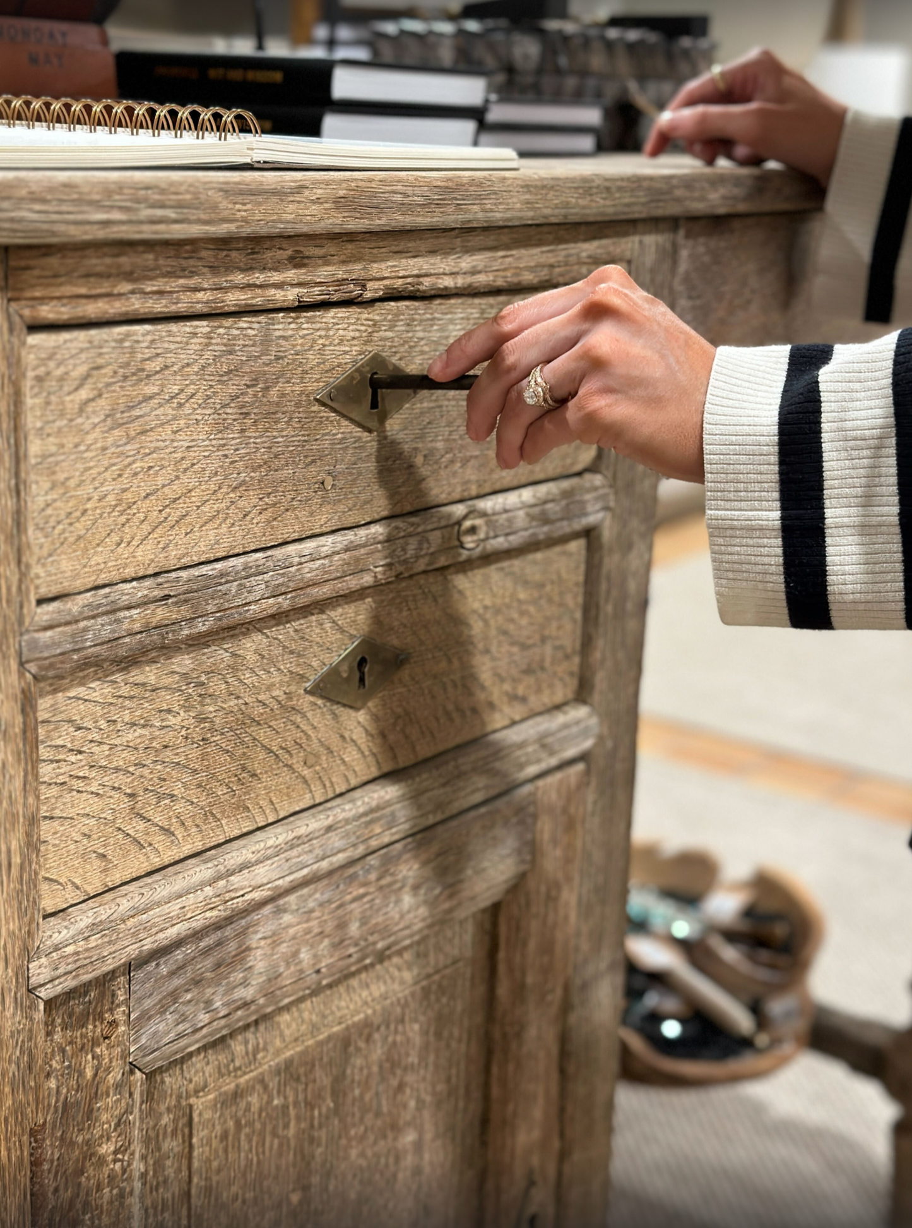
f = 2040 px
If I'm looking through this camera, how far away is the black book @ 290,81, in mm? Around 1335 millimetres.
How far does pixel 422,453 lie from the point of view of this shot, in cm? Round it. Around 129 centimetres.
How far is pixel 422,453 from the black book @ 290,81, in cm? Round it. Around 26 centimetres.
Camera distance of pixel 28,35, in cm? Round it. Around 140 centimetres.
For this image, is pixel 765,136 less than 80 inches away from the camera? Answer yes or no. Yes.
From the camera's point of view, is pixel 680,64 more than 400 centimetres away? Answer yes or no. No.
